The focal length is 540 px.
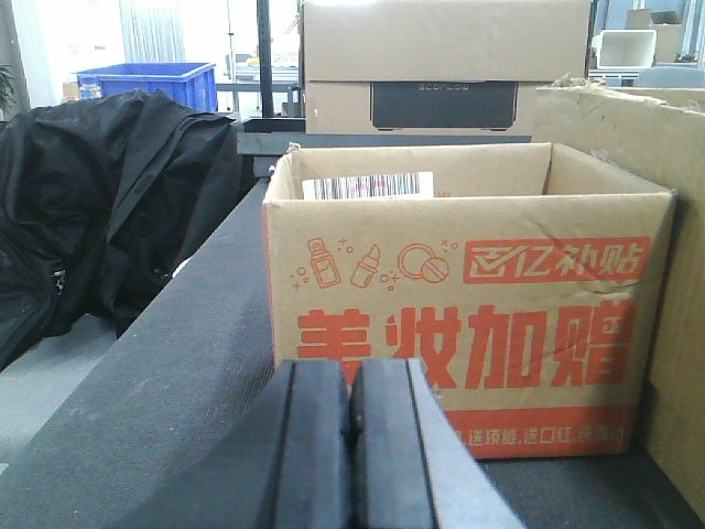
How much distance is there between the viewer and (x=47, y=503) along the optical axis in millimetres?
289

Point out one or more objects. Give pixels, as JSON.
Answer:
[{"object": "blue bin", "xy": [154, 82]}]

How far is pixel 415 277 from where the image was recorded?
10.85 inches

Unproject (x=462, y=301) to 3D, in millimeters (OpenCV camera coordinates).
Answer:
(63, 32, 281)

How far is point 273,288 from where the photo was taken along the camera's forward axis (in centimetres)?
27.6

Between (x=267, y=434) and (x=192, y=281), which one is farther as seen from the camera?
(x=192, y=281)

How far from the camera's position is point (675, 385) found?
28.1 centimetres

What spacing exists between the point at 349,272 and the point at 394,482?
0.675 ft

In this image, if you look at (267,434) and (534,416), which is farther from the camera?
(534,416)

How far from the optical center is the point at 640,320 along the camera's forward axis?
0.283m

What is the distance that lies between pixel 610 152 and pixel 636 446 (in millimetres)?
176

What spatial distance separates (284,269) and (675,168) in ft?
0.662

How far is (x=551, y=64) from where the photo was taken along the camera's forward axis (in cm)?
90.0

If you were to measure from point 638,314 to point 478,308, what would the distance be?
8.2 centimetres

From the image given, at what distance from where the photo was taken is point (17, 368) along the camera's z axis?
95.7cm

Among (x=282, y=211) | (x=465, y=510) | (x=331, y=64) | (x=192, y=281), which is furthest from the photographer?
(x=331, y=64)

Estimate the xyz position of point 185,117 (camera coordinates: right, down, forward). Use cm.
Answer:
(-28.7, -22.8, 101.1)

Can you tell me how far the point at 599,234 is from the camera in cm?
26.6
